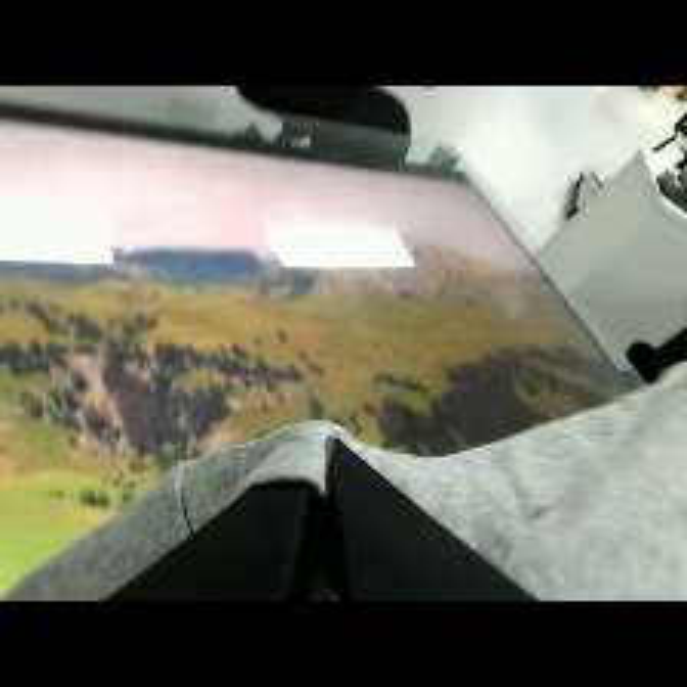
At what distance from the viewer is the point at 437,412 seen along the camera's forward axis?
0.87m

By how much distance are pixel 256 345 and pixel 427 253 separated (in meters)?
0.43

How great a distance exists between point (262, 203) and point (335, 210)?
5.09 inches

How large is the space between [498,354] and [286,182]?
0.38m

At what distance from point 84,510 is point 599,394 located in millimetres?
792

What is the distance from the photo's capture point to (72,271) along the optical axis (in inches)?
28.83

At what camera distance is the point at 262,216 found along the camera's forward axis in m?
0.97

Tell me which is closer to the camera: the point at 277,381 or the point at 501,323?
the point at 277,381

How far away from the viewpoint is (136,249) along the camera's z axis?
800 millimetres

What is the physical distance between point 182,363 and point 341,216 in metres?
0.43

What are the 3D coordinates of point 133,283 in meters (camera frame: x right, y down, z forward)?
(-0.193, -0.074, 0.763)

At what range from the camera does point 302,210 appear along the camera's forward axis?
1.02m

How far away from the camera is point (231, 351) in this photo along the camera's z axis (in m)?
0.77

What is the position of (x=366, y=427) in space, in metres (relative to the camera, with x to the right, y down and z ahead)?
(0.050, 0.078, 0.794)

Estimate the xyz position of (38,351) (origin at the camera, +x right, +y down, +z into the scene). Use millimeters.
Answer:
(-248, -4, 649)

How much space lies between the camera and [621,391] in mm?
1129

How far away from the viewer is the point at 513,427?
92.8 centimetres

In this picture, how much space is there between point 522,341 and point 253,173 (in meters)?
0.46

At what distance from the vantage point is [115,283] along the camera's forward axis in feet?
2.46
